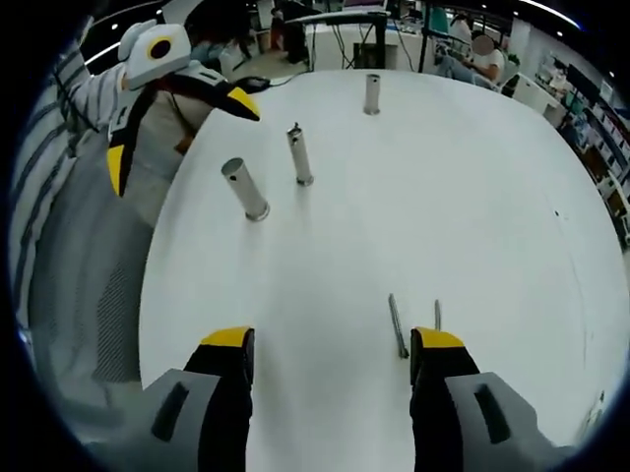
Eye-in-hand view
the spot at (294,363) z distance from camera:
13.2 cm
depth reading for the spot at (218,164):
24.4 cm
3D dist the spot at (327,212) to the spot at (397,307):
10.3 cm
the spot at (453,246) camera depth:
16.4 cm
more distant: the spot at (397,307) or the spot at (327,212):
the spot at (327,212)
